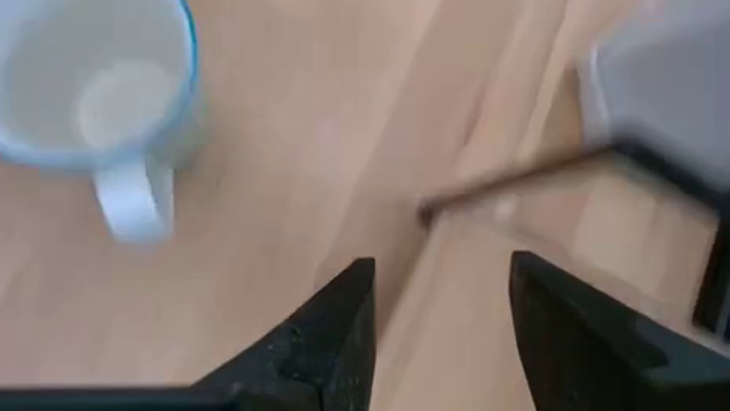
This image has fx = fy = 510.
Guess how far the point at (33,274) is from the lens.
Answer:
26.1 cm
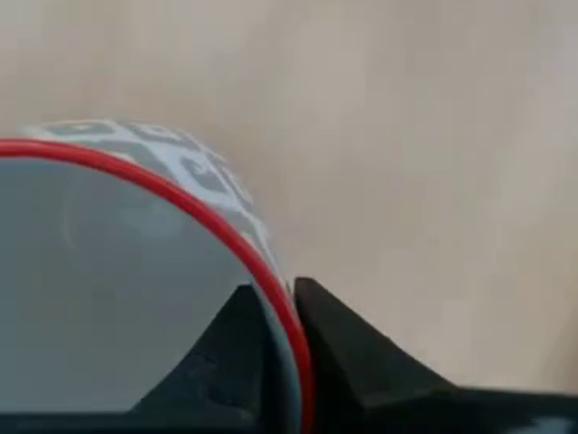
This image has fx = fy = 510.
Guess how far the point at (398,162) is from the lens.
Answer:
21.6 cm
